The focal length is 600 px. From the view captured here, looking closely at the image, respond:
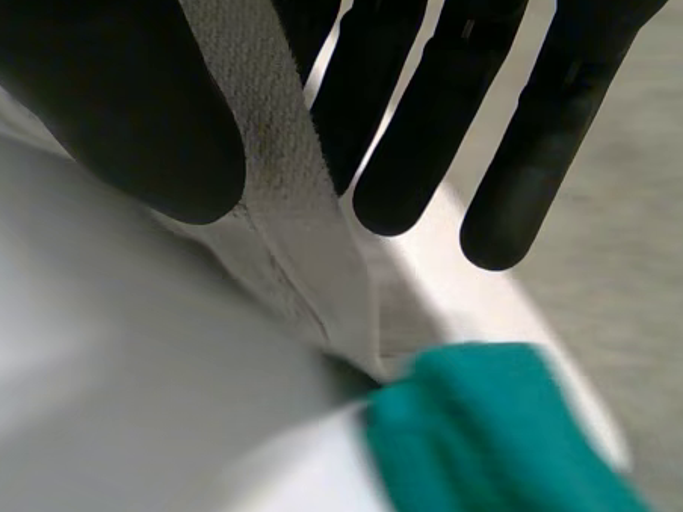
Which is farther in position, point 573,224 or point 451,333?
point 573,224

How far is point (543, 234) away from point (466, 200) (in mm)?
92

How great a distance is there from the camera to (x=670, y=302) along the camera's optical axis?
23.82 inches

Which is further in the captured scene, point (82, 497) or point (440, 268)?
point (440, 268)

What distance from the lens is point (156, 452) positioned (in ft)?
0.73

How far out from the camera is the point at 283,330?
12.38 inches

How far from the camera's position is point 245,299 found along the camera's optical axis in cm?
30.6

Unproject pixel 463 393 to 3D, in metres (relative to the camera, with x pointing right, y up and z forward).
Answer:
(0.059, -0.067, 0.295)

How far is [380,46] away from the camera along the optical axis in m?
0.13

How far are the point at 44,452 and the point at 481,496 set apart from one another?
197 mm

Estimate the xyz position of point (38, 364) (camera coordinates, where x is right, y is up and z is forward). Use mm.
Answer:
(-108, -39, 206)

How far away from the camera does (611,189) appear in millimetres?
612

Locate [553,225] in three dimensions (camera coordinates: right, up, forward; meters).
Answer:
(0.225, 0.032, 0.644)

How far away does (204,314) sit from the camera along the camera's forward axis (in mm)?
280

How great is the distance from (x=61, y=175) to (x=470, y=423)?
0.736ft

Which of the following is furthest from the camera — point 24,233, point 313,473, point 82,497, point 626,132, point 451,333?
point 626,132

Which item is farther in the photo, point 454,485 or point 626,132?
point 626,132

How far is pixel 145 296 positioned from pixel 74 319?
0.04 metres

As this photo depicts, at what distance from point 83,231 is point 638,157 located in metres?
0.54

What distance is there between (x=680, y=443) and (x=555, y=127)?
24.57 inches

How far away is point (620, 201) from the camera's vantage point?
0.61 metres

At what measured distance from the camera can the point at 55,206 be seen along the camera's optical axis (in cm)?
25.1

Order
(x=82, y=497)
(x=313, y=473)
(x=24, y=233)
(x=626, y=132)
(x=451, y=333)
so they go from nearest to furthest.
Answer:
(x=82, y=497) < (x=24, y=233) < (x=313, y=473) < (x=451, y=333) < (x=626, y=132)
